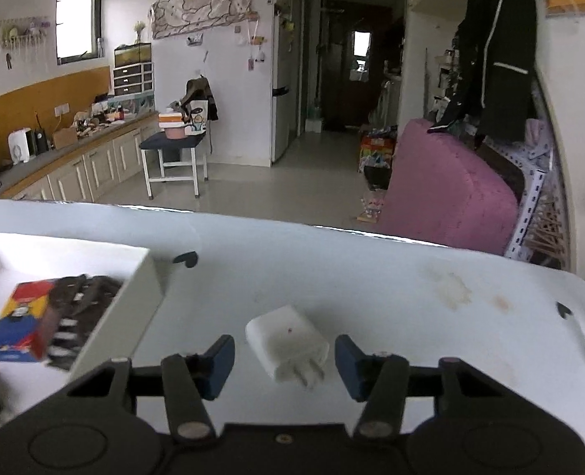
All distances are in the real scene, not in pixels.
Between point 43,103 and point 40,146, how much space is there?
51.9cm

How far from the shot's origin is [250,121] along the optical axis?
251.2 centimetres

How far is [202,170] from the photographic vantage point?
244.4cm

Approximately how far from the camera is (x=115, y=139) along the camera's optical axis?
204.3 cm

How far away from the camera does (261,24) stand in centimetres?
204.1

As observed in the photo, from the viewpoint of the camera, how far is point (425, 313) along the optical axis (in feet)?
0.805

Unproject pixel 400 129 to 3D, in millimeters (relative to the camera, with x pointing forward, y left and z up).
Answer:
(2312, -867, 889)

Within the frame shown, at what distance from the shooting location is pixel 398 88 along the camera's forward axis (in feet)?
8.940

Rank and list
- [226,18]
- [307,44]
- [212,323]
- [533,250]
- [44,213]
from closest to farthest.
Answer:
[212,323], [44,213], [533,250], [226,18], [307,44]

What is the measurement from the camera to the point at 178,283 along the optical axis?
268 mm

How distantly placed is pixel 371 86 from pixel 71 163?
363.0 centimetres

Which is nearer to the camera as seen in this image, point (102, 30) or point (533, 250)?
point (533, 250)

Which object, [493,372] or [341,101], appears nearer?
[493,372]

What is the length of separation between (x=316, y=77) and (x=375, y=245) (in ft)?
13.043

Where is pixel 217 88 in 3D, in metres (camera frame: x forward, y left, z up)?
(2.380, 0.631, 1.282)

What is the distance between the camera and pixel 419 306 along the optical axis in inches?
9.99

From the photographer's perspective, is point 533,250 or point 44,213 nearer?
point 44,213

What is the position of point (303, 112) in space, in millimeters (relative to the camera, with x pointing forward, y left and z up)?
(3567, -134, 1528)

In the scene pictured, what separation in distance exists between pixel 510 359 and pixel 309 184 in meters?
2.237

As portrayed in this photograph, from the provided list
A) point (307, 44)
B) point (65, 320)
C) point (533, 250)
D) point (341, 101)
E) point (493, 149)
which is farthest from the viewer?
point (341, 101)

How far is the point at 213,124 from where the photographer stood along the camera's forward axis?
2.560 m

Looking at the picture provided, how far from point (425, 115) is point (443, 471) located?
2.411m

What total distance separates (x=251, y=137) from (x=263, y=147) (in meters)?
0.138
